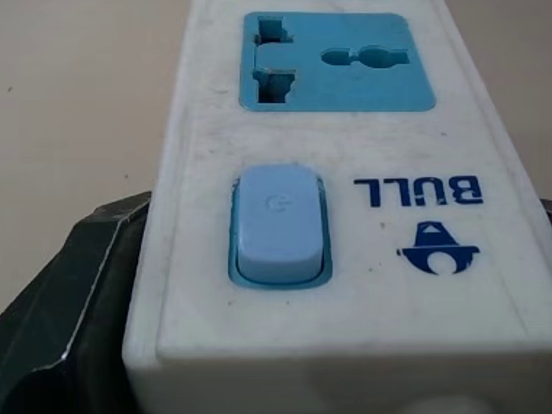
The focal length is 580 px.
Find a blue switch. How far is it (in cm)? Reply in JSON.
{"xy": [281, 227], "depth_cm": 6.7}
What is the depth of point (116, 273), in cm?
6.9
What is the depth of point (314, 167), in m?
0.078
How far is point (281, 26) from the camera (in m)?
0.107
